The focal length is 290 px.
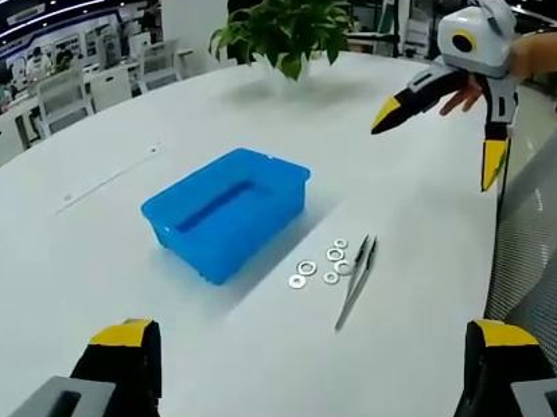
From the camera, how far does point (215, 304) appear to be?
0.25 m

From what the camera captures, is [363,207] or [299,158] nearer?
[363,207]

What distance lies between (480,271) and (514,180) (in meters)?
0.21

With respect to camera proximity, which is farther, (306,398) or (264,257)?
(264,257)

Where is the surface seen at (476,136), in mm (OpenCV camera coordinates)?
(461, -168, 531)

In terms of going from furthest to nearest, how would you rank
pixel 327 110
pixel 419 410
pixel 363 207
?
pixel 327 110 > pixel 363 207 > pixel 419 410

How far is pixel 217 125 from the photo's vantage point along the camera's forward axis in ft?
2.01

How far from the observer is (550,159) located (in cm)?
25.8

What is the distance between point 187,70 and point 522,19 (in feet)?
19.55

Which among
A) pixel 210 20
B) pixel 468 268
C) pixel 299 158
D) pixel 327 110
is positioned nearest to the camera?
pixel 468 268

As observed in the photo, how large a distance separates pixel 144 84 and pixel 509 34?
116.47 inches

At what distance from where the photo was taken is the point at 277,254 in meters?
0.30

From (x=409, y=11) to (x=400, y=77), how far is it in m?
4.98

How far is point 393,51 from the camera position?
1876mm

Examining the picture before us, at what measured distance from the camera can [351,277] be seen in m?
0.27

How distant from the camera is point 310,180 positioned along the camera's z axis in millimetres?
408

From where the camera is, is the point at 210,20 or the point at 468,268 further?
the point at 210,20

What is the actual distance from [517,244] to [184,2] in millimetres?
3709

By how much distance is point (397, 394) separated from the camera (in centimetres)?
16.7

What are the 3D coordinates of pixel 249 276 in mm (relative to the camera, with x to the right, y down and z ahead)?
(-29, 67, 276)

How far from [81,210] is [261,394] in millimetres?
390

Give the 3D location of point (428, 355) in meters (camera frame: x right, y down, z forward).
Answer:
(0.119, 0.124, 0.187)

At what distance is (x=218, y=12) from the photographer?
8.476 ft
